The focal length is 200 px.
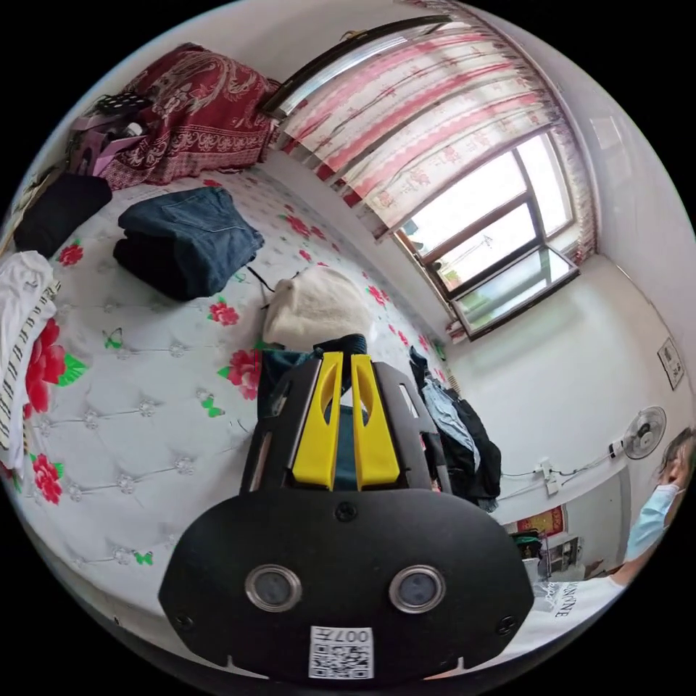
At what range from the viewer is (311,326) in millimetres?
511

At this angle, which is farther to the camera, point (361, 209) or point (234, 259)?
point (361, 209)

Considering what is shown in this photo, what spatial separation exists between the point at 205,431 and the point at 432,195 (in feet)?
6.35

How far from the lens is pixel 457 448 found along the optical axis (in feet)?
3.27

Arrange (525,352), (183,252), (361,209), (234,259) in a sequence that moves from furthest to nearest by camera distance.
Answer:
(525,352) → (361,209) → (234,259) → (183,252)

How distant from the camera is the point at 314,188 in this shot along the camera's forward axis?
4.142 feet

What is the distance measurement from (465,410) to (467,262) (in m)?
1.71

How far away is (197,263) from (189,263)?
19 mm

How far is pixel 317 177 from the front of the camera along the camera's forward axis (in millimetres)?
1204

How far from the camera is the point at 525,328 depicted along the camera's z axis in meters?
1.73

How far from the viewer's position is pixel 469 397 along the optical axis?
78.37 inches

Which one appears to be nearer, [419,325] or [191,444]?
[191,444]

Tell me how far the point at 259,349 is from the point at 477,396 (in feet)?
7.25

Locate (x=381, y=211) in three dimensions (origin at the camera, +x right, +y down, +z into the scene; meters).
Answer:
(0.256, -1.123, 1.382)

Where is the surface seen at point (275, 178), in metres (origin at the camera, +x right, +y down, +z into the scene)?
(-0.588, -1.376, 1.198)

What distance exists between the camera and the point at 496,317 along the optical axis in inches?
68.54

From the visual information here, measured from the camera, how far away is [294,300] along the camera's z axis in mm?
513

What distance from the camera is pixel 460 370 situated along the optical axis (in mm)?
2216

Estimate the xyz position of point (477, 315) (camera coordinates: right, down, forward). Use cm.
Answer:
(152.6, -45.1, 212.8)

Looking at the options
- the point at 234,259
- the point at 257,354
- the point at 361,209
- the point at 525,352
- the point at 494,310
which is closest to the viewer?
the point at 234,259

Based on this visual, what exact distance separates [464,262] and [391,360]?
173.0cm

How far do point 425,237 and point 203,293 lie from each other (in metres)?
2.12

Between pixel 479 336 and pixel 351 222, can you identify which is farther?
pixel 479 336
